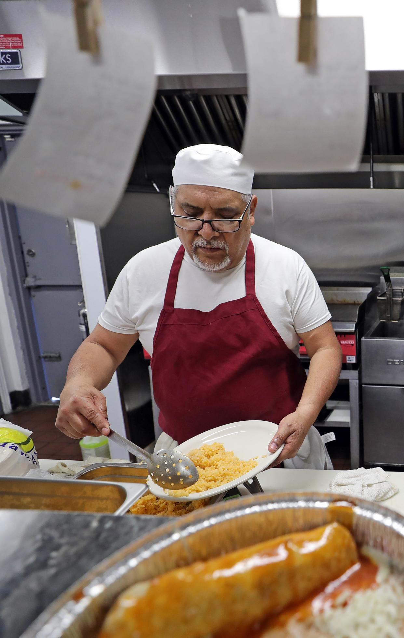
Is the man wearing white chef hat @ (214, 323) more than 40 cm wide, edge to edge? Reply YES or NO.
Answer: YES
Okay, the white oval plate versus the slotted serving spoon: which one's closer to the camera?
Answer: the slotted serving spoon
Looking at this picture, how long is the white oval plate? Round it.
Answer: about 30 cm
How long would the eyeglasses be if I held it up to a ruler? Round it.
Answer: about 15 cm
Not the pixel distance, the real one: how far is the white oval plate @ (232, 441) from the man wearing white chef hat @ (214, 323)? Round it.
Answer: about 33 cm
